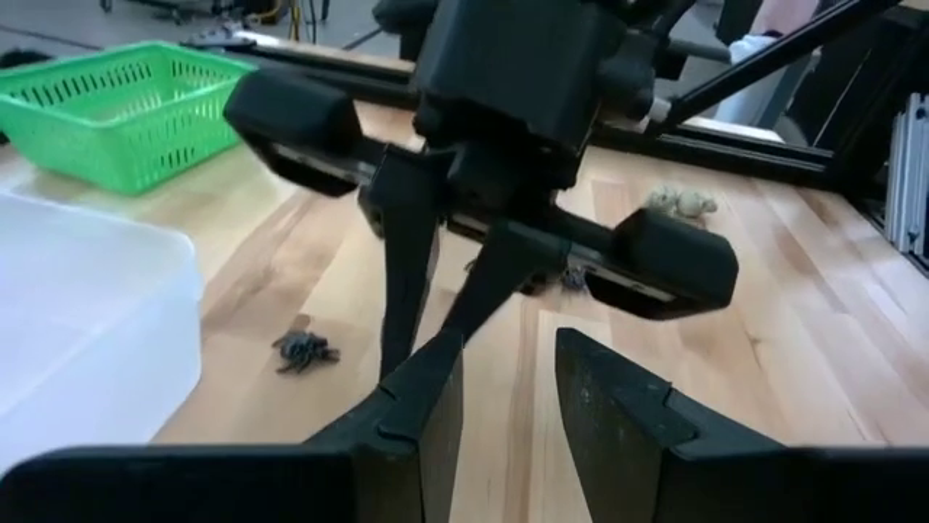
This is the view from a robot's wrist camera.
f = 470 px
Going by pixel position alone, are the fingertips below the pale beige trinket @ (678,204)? yes
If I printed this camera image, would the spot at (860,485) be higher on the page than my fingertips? no
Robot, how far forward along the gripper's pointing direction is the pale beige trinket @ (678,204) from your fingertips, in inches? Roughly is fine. about 12 in
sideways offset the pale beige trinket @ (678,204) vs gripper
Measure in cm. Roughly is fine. right: 17 cm
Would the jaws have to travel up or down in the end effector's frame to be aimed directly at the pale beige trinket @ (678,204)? down
